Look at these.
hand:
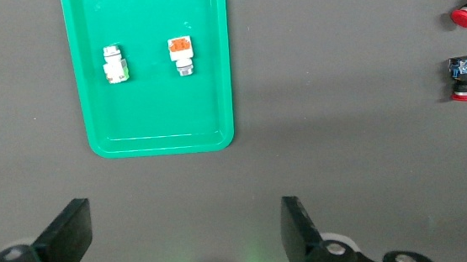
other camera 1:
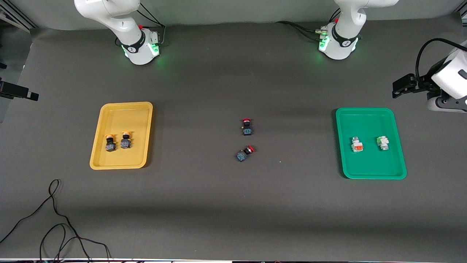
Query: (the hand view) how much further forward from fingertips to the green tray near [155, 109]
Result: The forward distance from the fingertips along the approach axis to the green tray near [155, 109] is 43.6 cm.
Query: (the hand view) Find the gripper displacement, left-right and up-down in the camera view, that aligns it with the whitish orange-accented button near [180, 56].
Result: To line the gripper up with the whitish orange-accented button near [180, 56], it should move 3.6 cm left and 9.4 cm up.
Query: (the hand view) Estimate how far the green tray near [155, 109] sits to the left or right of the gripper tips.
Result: The left/right gap between the gripper fingers and the green tray near [155, 109] measures 8.5 cm left.
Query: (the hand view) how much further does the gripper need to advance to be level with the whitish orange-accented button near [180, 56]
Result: Along the tool axis, the whitish orange-accented button near [180, 56] sits beyond the tool tip by 38.7 cm.
